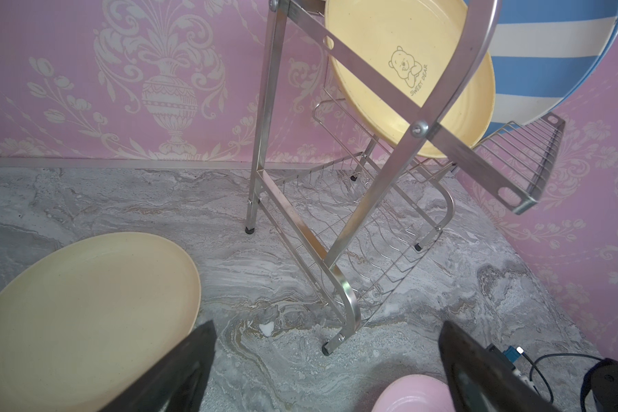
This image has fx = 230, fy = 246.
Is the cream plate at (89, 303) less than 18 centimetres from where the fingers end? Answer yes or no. No.
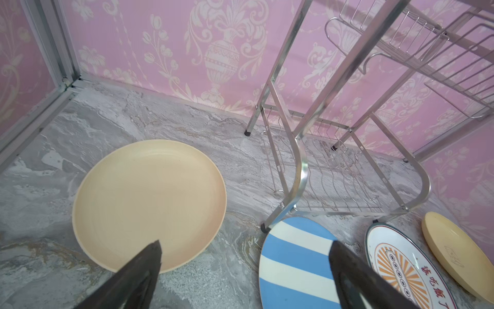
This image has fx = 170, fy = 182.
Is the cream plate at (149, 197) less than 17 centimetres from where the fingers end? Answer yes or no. No.
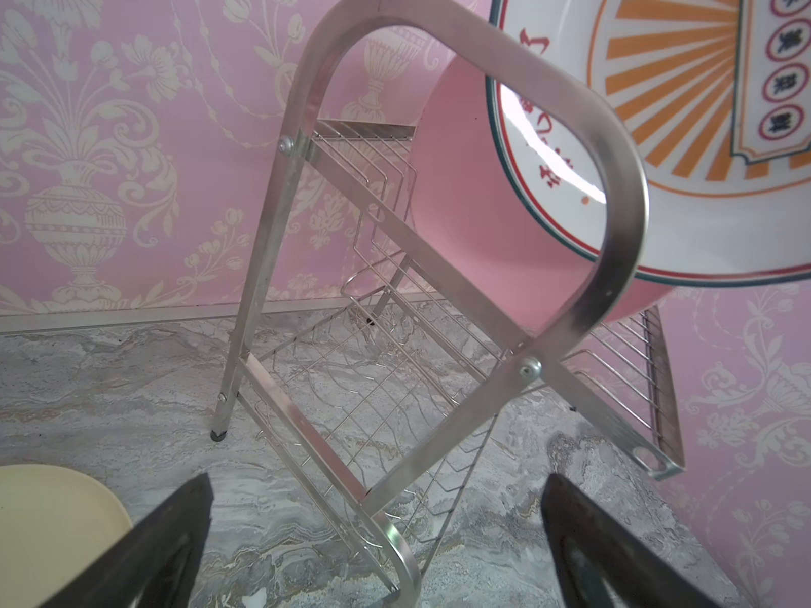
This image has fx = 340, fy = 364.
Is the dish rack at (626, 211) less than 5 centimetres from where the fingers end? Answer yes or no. No.
